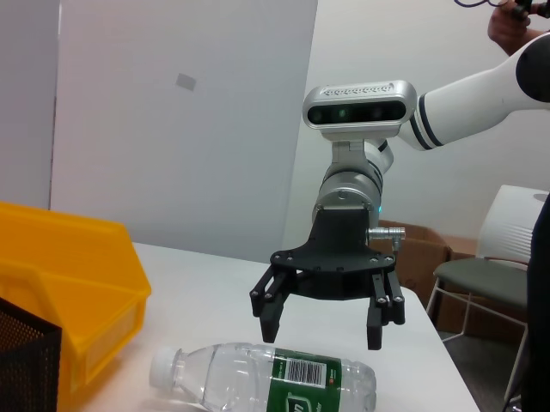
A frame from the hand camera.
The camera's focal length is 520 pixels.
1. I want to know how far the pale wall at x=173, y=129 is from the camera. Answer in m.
Approximately 0.86 m.
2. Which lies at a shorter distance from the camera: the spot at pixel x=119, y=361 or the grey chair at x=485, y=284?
The spot at pixel x=119, y=361 sits closer.
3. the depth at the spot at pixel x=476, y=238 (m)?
I'd estimate 2.79 m.
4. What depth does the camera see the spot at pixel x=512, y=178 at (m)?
It's roughly 2.73 m from the lens.
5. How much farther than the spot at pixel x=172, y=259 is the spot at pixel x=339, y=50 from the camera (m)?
Close to 1.66 m.
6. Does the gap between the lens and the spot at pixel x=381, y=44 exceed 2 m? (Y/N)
Y
